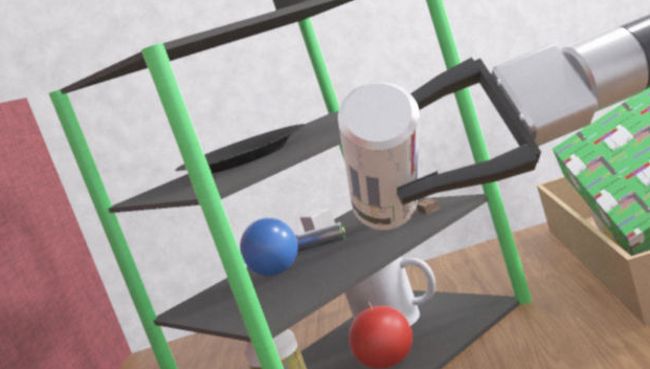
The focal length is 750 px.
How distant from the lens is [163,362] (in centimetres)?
86.2

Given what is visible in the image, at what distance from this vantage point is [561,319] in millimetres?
843

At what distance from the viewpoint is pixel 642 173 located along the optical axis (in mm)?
820

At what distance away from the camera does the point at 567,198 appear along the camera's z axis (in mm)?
1119

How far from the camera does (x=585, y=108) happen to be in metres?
0.537

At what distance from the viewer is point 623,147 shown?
84.8 cm

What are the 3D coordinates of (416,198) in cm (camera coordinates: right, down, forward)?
(6.5, 1.0, 53.5)

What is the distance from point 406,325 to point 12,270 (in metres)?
0.511

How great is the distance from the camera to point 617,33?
1.811 ft

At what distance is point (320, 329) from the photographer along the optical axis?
3.475ft

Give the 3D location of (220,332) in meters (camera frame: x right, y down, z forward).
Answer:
(-0.103, 0.145, 0.740)
